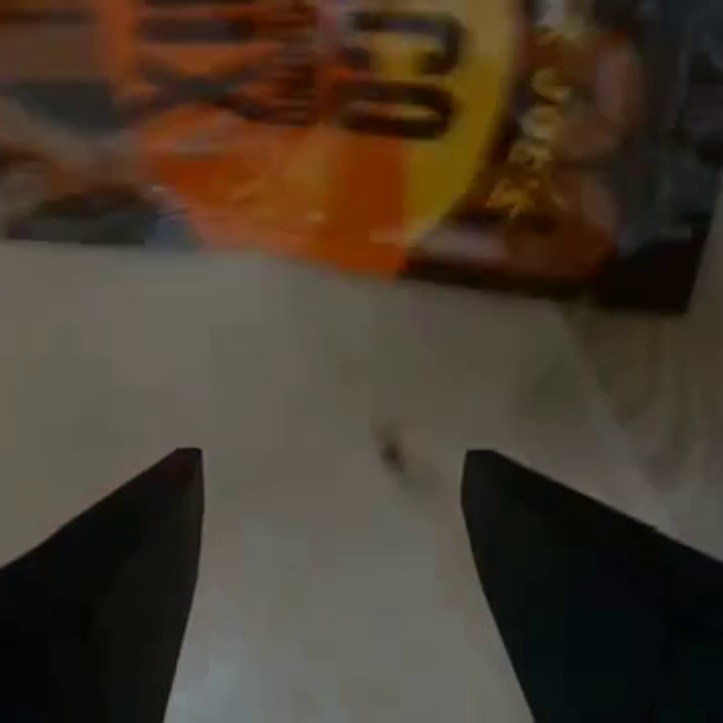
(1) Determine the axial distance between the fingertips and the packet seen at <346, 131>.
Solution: Still 2.5 cm.
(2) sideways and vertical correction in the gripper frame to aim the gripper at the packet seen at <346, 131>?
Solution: Shift 0.2 cm to the right and 5.5 cm up.
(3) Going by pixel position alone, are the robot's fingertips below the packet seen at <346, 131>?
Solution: Yes.
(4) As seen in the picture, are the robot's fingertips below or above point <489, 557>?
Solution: The robot's fingertips appear above point <489, 557> in the picture.
